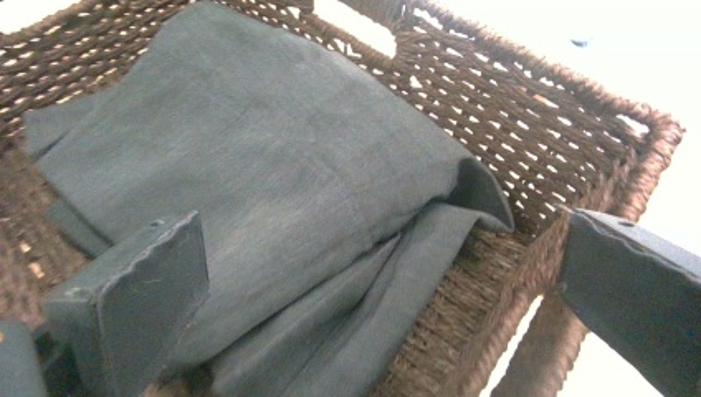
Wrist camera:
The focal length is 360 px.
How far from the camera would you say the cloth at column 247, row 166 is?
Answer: 22.5 cm
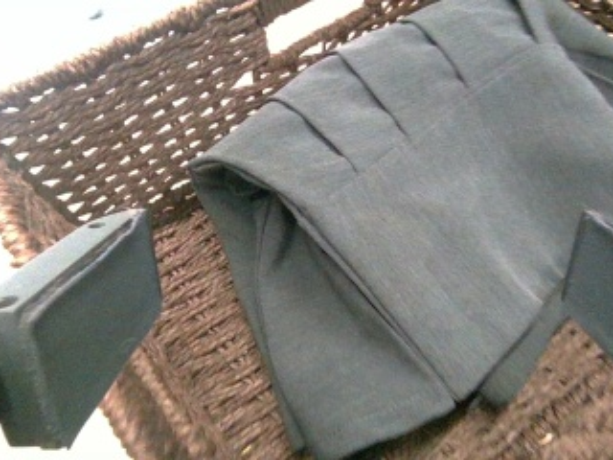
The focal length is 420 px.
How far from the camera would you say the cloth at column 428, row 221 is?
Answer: 21.7 cm
